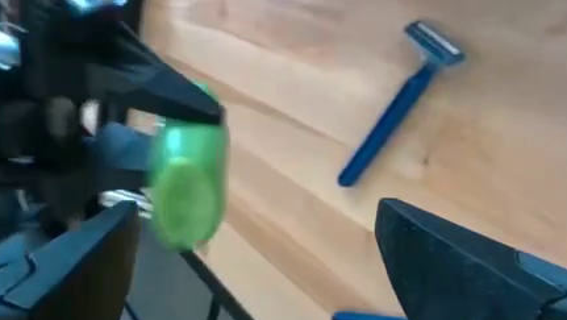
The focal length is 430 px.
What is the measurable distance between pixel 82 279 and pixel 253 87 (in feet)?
1.042

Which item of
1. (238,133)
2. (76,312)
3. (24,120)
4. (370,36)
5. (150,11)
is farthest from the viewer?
(150,11)

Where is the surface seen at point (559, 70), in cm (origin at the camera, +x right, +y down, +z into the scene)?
(12.7, -4.2, 21.5)

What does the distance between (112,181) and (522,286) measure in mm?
172

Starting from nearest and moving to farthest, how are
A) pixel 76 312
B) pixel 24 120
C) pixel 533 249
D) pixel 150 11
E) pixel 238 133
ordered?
pixel 76 312
pixel 24 120
pixel 533 249
pixel 238 133
pixel 150 11

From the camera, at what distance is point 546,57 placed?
21.8 centimetres

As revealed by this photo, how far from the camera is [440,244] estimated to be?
0.086 metres

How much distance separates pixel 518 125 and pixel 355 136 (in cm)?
9.9

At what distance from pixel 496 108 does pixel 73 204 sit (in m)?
0.221

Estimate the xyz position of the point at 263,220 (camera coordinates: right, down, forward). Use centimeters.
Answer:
(-1.8, 5.2, 37.2)

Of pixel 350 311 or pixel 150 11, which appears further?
pixel 150 11

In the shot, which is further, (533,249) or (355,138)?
(355,138)

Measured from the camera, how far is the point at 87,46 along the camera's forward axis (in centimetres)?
17.9

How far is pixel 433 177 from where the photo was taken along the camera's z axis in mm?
261

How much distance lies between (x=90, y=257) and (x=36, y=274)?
1.1cm

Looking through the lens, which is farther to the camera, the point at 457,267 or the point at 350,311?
the point at 350,311

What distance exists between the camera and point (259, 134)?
37.3 cm

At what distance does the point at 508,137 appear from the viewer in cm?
23.2

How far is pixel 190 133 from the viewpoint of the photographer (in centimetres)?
16.3

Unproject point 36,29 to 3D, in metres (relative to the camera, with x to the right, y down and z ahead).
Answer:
(-0.097, -0.051, 0.155)

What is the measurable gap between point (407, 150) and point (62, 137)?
19.8 cm

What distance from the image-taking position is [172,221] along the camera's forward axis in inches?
5.67

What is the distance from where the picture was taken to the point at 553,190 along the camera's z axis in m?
0.220
